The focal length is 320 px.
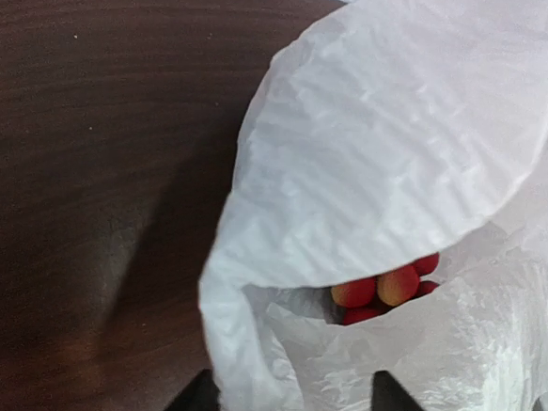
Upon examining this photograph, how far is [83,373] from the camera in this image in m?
0.153

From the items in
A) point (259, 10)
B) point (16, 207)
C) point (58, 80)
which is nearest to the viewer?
point (16, 207)

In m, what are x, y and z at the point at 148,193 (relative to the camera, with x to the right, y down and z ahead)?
(-0.091, -0.010, 0.219)

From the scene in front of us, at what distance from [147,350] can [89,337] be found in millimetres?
39

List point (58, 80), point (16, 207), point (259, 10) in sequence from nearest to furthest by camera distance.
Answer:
point (16, 207), point (58, 80), point (259, 10)

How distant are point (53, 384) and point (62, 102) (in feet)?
0.658

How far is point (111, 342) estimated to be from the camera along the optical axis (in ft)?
0.557

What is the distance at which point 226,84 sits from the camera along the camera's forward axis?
11.64 inches

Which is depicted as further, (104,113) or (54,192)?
(104,113)

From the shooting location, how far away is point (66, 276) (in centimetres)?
16.9

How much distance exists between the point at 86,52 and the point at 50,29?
0.167 ft

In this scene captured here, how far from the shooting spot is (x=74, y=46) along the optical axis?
0.223m

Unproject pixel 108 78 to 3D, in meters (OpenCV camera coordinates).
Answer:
(-0.141, -0.109, 0.231)

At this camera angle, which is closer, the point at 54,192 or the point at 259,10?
the point at 54,192

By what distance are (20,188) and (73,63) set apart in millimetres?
119

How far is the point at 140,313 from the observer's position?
187 millimetres

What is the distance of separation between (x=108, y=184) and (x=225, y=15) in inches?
10.10

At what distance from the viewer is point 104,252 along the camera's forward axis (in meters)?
0.189

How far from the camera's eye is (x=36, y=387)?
133 millimetres

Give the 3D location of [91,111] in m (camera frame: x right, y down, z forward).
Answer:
(-0.144, -0.075, 0.215)

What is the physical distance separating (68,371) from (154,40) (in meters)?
0.288

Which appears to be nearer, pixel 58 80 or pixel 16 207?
pixel 16 207

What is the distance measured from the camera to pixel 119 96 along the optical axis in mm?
232
